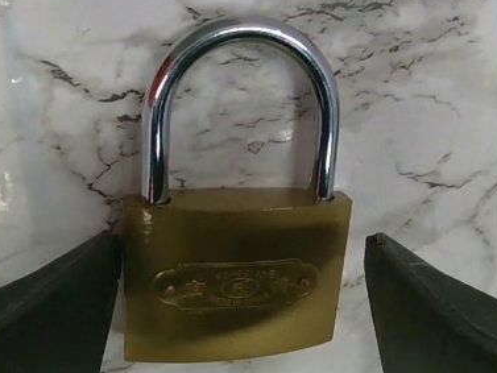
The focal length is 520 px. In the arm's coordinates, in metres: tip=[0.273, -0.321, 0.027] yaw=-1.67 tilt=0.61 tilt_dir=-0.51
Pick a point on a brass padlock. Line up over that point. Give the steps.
Brass padlock: pixel (235, 269)
Spot straight below the gripper: (241, 245)
Error right in the image: about -0.004 m
Error up in the image: about -0.004 m
Image right, in the arm's axes = (cos(yaw), sin(yaw)) = (cos(-1.67), sin(-1.67)) = (-0.099, -0.995)
Image up, in the arm's axes = (-sin(yaw), cos(yaw)) = (0.995, -0.099)
Move = error right * image right + error up * image up = -0.004 * (-0.099, -0.995) + (-0.004) * (0.995, -0.099) = (-0.004, 0.004) m
New position = tip + move = (0.273, -0.321) + (-0.004, 0.004) = (0.269, -0.317) m
Length of the move = sqrt((-0.004)^2 + 0.004^2) = 0.006 m
Lined up before moving (within 0.02 m)? 0.006 < 0.02, so yes
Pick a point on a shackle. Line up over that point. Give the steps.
Shackle: pixel (214, 34)
Spot straight below the gripper: (241, 245)
Error right in the image: about -0.005 m
Error up in the image: about 0.058 m
Image right, in the arm's axes = (cos(yaw), sin(yaw)) = (cos(-1.67), sin(-1.67)) = (-0.099, -0.995)
Image up, in the arm's axes = (-sin(yaw), cos(yaw)) = (0.995, -0.099)
Move = error right * image right + error up * image up = -0.005 * (-0.099, -0.995) + 0.058 * (0.995, -0.099) = (0.058, -0.001) m
New position = tip + move = (0.273, -0.321) + (0.058, -0.001) = (0.331, -0.322) m
Length of the move = sqrt(0.058^2 + (-0.001)^2) = 0.058 m
Lined up before moving (within 0.02 m)? 0.058 >= 0.02, so no
